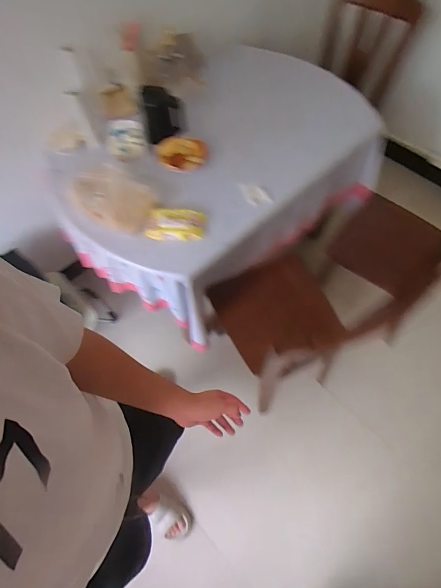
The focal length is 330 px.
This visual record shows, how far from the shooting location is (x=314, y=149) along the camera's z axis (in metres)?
1.510

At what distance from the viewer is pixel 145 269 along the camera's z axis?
0.984 metres

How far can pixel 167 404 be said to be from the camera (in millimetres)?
590

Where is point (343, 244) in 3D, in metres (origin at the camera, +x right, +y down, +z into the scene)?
(0.703, -0.280, 1.867)

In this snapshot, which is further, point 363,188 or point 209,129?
point 363,188

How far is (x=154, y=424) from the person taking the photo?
0.783 meters

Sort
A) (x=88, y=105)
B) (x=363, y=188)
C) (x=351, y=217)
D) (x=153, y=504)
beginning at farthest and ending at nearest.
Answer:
1. (x=351, y=217)
2. (x=363, y=188)
3. (x=153, y=504)
4. (x=88, y=105)

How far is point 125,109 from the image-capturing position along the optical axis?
119.3 cm

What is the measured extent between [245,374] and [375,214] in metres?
1.028

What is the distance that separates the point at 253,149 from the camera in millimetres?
1514

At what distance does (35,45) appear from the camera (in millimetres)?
900

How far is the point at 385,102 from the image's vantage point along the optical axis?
68.12 inches

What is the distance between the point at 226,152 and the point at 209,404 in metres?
1.163

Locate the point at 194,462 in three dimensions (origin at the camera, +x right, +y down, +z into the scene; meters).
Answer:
(-0.138, 0.893, 1.729)

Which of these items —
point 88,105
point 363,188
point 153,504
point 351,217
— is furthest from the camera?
point 351,217

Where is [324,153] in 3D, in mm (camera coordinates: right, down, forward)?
(481, -650, 1514)

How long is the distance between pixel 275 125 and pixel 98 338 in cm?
128.1

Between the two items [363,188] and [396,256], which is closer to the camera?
[363,188]

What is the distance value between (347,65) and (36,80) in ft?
6.171

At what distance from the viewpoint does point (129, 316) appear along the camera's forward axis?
1633 mm

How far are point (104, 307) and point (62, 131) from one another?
80.8 centimetres

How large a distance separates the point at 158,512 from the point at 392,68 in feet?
7.365

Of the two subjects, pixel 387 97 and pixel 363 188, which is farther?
pixel 387 97
